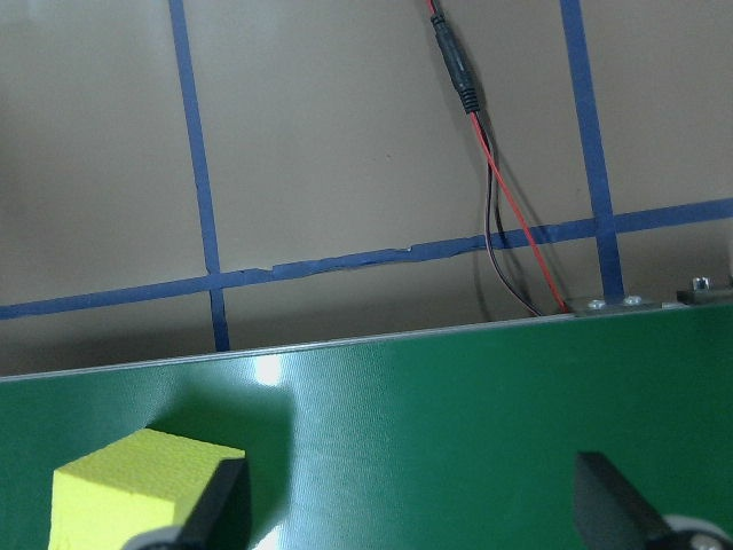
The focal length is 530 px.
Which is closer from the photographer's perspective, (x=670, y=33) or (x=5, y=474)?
(x=670, y=33)

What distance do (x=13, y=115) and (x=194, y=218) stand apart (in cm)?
16.8

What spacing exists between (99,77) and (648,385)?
0.381 meters

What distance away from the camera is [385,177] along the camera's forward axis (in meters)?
0.314

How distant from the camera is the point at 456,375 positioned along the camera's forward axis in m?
0.238

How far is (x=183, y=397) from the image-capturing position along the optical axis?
0.896 ft

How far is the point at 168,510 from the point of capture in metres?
0.220

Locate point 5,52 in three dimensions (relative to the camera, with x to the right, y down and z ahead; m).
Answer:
(-0.267, -0.162, 0.384)

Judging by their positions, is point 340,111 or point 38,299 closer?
point 340,111

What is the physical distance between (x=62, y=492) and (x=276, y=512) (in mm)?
97

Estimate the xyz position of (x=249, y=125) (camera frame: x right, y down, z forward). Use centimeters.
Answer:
(-7.7, -9.4, 33.6)

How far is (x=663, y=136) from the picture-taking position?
276mm

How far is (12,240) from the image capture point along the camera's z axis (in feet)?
1.268

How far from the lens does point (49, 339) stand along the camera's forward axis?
0.380 meters

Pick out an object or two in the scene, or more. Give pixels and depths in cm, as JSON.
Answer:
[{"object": "yellow block", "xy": [143, 487], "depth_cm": 22.9}]

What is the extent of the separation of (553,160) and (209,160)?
21.2cm

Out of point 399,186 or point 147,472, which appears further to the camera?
point 399,186

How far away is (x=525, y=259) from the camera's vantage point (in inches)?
11.62
